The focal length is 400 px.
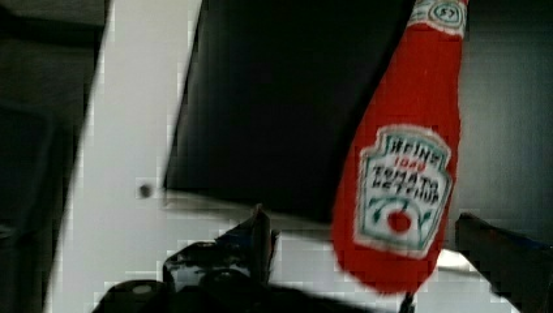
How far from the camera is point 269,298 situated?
0.294 ft

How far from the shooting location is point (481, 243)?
15.2 centimetres

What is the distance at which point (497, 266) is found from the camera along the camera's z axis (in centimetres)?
14.1

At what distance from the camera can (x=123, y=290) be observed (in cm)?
9.7

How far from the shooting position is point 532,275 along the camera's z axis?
0.396 feet
